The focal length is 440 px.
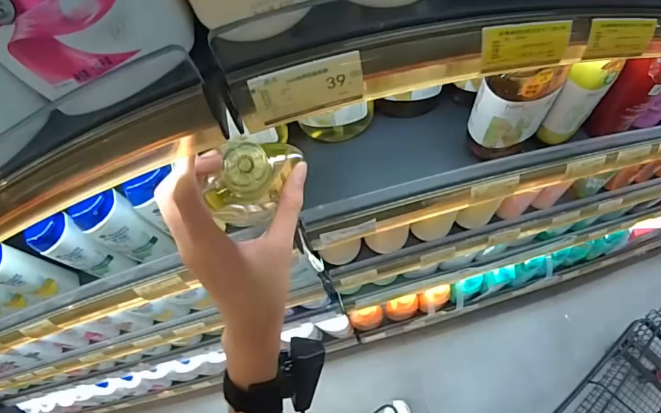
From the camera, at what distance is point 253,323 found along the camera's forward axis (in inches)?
12.78

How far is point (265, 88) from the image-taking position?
249 millimetres

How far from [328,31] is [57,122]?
0.182 metres

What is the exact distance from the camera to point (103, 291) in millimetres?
498

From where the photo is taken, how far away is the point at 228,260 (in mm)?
301

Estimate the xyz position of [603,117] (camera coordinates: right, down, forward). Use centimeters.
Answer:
(32.4, -12.1, 45.5)

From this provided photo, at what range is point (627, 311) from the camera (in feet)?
4.641

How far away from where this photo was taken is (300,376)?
376 millimetres

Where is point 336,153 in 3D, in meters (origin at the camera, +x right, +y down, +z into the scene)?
(0.006, -0.066, 0.550)

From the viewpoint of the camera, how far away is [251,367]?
334 mm

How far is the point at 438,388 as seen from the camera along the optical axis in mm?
1405

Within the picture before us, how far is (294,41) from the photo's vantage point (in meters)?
0.239

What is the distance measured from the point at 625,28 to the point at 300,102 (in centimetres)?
23.4

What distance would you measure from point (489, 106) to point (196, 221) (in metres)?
0.284

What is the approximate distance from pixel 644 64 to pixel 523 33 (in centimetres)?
23.3

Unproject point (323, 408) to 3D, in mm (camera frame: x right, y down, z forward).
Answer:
(-37, 728, 1484)
